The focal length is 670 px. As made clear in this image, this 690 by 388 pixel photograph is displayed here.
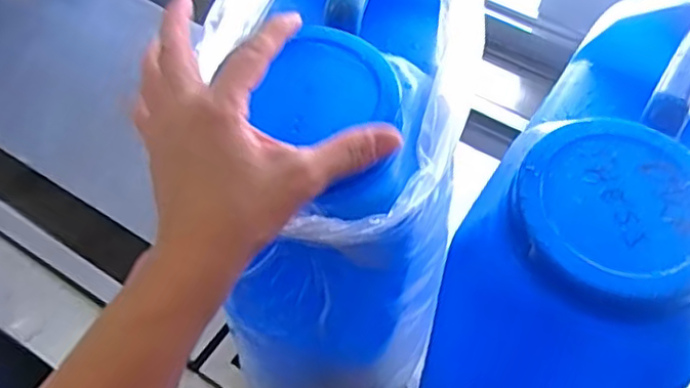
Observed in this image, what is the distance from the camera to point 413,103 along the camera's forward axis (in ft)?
1.54

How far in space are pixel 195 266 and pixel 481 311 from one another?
0.656 ft

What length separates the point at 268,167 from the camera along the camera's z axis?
0.33m

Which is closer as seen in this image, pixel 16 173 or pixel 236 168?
pixel 236 168

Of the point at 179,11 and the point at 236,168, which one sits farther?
the point at 179,11

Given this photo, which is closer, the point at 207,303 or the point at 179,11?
the point at 207,303

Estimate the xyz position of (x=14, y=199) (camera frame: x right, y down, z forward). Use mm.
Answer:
(-460, 4, 991)

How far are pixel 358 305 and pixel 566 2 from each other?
634mm

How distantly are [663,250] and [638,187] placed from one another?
0.132 ft

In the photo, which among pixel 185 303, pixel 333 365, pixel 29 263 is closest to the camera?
pixel 185 303

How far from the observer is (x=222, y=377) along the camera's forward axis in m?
0.78

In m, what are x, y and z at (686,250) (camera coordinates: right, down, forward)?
(0.182, 0.030, 0.347)

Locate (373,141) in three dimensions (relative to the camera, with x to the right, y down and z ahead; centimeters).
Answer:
(1.6, -2.8, 35.2)

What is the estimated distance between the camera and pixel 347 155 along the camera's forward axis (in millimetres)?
345

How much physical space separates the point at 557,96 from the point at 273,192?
0.29 m

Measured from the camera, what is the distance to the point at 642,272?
34.2 cm

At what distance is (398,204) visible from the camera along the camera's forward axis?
0.43 metres

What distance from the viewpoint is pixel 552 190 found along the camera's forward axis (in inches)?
14.49

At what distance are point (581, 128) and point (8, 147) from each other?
2.791ft

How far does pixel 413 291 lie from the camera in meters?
0.56

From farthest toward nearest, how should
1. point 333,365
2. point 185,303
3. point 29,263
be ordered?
1. point 29,263
2. point 333,365
3. point 185,303

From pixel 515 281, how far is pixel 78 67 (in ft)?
2.83

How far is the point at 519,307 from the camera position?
0.40 m
